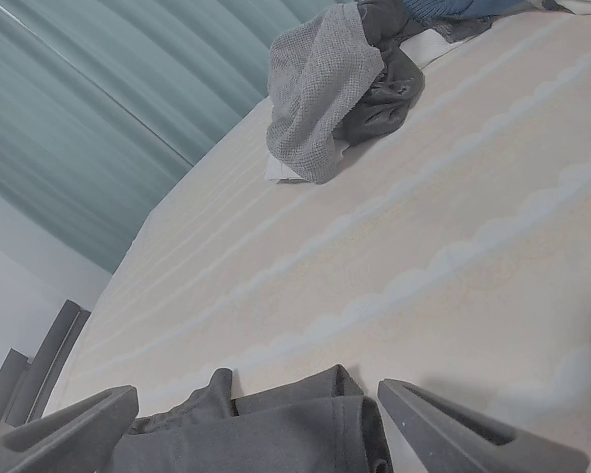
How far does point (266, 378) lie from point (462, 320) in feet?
0.396

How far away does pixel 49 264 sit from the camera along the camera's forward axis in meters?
1.751

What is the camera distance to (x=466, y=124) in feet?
0.602

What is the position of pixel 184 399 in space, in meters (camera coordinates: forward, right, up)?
(0.193, -0.094, -0.144)

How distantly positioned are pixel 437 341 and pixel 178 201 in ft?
3.127

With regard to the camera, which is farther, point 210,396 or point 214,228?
point 214,228

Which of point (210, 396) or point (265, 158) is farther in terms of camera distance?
point (265, 158)

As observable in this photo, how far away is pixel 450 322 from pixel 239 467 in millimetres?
127

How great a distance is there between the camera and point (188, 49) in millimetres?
1133

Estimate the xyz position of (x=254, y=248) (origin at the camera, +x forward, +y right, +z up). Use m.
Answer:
(0.284, -0.044, -0.013)

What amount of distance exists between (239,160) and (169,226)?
0.994 ft

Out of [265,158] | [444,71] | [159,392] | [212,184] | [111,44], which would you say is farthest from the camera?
[111,44]

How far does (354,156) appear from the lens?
26.6 cm

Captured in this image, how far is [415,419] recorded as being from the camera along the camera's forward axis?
68 mm

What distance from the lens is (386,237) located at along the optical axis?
6.82 inches

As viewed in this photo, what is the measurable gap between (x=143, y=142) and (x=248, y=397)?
67.36 inches

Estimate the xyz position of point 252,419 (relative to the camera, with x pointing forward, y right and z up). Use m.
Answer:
(0.121, -0.020, -0.098)

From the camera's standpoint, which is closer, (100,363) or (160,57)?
(100,363)

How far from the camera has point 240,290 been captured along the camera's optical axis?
0.813 feet

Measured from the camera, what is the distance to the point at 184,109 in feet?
4.372

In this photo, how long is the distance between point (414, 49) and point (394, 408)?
0.380 metres

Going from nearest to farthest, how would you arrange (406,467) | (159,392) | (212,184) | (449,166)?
(406,467) → (449,166) → (159,392) → (212,184)

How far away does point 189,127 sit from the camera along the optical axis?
1.404 metres
